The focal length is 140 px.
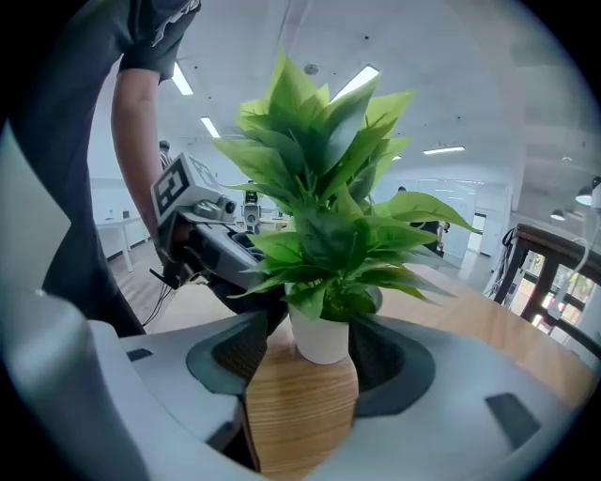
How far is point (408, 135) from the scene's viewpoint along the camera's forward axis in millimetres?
3053

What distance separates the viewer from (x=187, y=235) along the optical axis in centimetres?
13.3

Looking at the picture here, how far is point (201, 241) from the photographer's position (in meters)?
0.133

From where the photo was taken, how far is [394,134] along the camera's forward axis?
3.264 meters

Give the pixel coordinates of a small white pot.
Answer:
(320, 338)

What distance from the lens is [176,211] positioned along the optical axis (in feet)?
0.398

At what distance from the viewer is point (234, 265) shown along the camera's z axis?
134mm
